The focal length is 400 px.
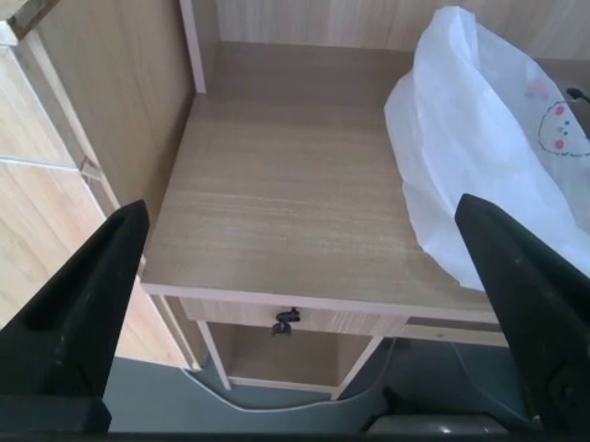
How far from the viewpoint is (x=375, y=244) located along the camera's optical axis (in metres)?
0.475

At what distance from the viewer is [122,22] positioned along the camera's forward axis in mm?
392

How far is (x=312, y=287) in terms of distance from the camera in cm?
43.6

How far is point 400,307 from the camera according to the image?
1.435 ft

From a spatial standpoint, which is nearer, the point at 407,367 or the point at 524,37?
the point at 524,37

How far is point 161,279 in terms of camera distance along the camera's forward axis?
0.428 metres

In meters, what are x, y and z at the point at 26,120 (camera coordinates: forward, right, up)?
(0.325, -0.224, 0.084)

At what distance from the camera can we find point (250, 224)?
47.8cm

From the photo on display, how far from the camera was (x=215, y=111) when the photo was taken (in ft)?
1.926

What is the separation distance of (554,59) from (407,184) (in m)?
0.413

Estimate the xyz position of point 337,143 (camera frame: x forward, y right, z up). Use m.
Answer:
(0.566, 0.056, 0.105)

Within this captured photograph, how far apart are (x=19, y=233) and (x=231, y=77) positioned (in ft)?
1.228

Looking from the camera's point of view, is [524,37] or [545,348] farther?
[524,37]

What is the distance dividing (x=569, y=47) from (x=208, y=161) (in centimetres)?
60.6

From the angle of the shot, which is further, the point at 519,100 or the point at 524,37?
the point at 524,37

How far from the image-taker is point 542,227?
409mm

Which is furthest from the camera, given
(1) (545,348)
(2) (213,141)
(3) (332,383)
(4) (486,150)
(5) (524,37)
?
(3) (332,383)

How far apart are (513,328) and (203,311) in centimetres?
45.0

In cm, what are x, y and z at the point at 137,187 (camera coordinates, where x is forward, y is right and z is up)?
(48.2, -19.1, 4.0)

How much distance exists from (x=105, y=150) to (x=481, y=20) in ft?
1.943

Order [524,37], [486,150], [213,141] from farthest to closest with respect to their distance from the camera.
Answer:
[524,37] > [213,141] > [486,150]

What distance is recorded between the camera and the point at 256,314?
1.637 ft

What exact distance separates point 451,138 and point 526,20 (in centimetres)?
36.2
